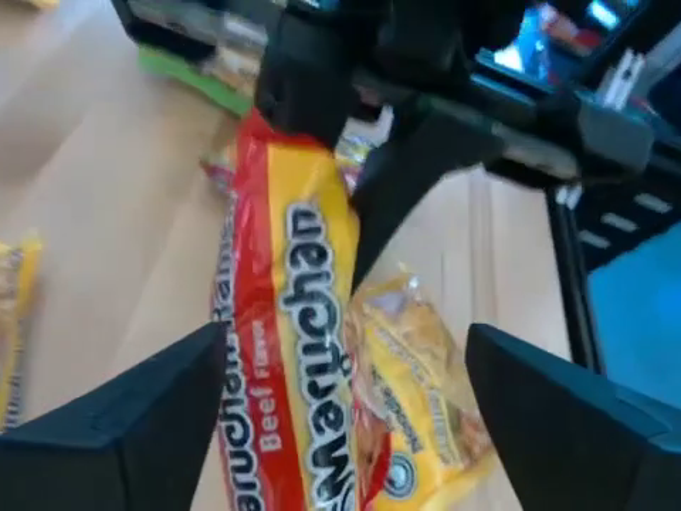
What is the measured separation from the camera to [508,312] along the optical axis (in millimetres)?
391

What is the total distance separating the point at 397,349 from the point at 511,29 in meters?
0.199

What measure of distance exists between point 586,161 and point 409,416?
168 millimetres

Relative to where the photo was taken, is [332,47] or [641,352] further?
[641,352]

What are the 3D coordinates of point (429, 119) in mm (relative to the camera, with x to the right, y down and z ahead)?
(28, -43, 150)

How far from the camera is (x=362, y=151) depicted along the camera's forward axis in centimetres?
36.3

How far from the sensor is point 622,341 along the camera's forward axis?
1698 millimetres

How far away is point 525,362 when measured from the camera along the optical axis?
0.280 ft

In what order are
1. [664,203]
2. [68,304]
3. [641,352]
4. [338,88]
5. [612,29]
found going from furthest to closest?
1. [641,352]
2. [664,203]
3. [612,29]
4. [68,304]
5. [338,88]

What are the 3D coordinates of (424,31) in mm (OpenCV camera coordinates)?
(26, -69, 145)

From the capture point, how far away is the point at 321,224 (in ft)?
0.441

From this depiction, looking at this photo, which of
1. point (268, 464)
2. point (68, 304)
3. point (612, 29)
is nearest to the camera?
point (268, 464)

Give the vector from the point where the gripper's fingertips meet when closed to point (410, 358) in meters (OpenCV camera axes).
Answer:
(0.043, 0.045, 0.187)

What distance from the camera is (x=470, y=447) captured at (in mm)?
288

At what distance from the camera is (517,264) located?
42.6 cm

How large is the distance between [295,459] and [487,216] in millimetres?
373

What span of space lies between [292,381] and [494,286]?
1.045 ft

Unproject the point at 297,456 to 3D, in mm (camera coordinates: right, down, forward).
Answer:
(-11, 50, 114)

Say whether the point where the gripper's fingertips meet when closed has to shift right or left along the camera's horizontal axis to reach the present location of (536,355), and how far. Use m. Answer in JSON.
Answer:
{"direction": "right", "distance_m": 0.036}

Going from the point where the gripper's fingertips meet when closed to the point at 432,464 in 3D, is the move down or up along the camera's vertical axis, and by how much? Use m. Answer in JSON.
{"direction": "down", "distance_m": 0.101}

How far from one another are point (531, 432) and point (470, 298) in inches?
12.14

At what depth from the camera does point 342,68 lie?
0.472ft

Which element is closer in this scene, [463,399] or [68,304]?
[68,304]

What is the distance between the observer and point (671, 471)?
57 millimetres

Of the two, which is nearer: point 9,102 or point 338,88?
point 338,88

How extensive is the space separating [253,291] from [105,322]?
0.611 feet

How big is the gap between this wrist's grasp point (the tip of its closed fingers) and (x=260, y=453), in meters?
0.037
